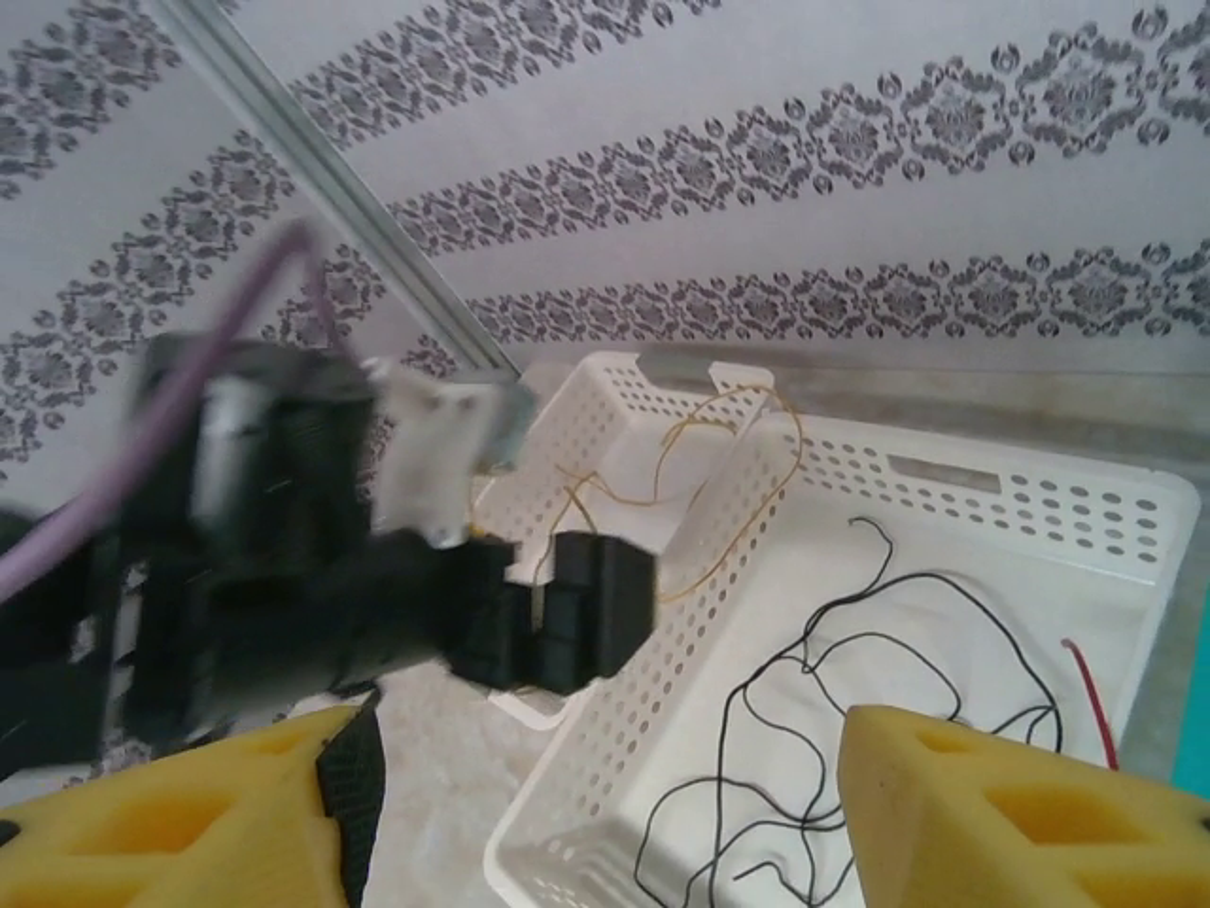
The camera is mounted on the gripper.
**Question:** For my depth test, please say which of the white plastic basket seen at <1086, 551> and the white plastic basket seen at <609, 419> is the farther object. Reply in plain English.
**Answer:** Between the white plastic basket seen at <1086, 551> and the white plastic basket seen at <609, 419>, the greater distance from the camera belongs to the white plastic basket seen at <609, 419>.

